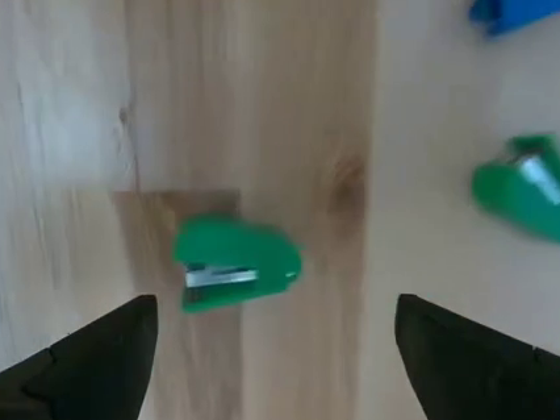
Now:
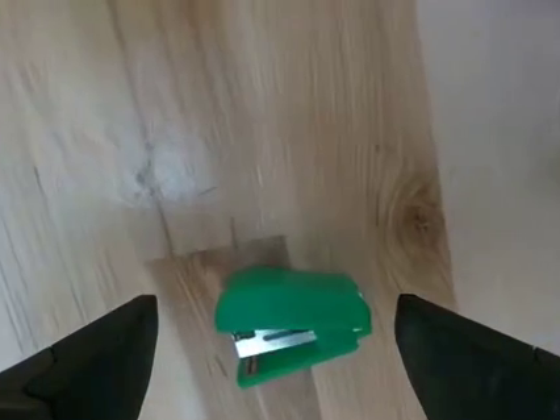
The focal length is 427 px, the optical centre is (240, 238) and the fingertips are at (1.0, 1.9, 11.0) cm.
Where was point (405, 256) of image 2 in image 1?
[333, 223]
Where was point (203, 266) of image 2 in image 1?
[163, 205]
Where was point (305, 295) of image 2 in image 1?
[252, 241]
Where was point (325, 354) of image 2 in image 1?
[258, 293]
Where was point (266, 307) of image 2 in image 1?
[219, 245]
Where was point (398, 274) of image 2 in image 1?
[324, 236]
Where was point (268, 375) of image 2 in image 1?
[206, 306]
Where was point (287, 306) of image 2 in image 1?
[237, 247]
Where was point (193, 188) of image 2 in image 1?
[168, 135]
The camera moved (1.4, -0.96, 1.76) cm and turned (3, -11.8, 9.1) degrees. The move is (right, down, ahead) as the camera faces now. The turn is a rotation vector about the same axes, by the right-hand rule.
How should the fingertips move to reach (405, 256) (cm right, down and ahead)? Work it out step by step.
Match in image 1: (333, 223)
Lens distortion: small
Corrected for the turn = (333, 223) rotated by (-3, 11.8, -9.1) degrees = (428, 222)
Shift in y = 222 - 256 = -34 px
Pixels from centre = 222 - 238 = -16 px
Depth = (focal length * move down - pixels from centre * move ahead) / shift = (427 * (-0.96) - (-16) * 1.76) / (-34) = (-409.92 - (-28.16)) / (-34) = -381.76 / (-34) = 11.2 cm
Right of the camera = (x - centre x) * depth / focal length = (405 - 240) * 11.2 / 427 = 4.3 cm
Down from the camera = (y - centre y) * depth / focal length = (256 - 238) * 11.2 / 427 = 0.5 cm
Offset = (right, down, depth) - fingertips = (4.3, 0.5, 11.2) - (1.0, 1.9, 11.0) = (3.3, -1.4, 0.2) cm
Would the fingertips close on that exact spot? maybe
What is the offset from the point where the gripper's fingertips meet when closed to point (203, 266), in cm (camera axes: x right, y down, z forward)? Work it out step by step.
Match in image 1: (163, 205)
Lens distortion: small
Corrected for the turn = (163, 205) rotated by (-3, 11.8, -9.1) degrees = (249, 233)
Shift in x = 249 - 203 = 46 px
Pixels from centre = 249 - 240 = 9 px
Depth = (focal length * move right - pixels from centre * move ahead) / shift = (427 * 1.4 - 9 * 1.76) / 46 = (597.8 - 15.84) / 46 = 581.96 / 46 = 12.7 cm
Right of the camera = (x - centre x) * depth / focal length = (203 - 240) * 12.7 / 427 = -1.1 cm
Down from the camera = (y - centre y) * depth / focal length = (266 - 238) * 12.7 / 427 = 0.8 cm
Offset = (right, down, depth) - fingertips = (-1.1, 0.8, 12.7) - (1.0, 1.9, 11.0) = (-2.1, -1.1, 1.7) cm
Would the fingertips close on that exact spot? no
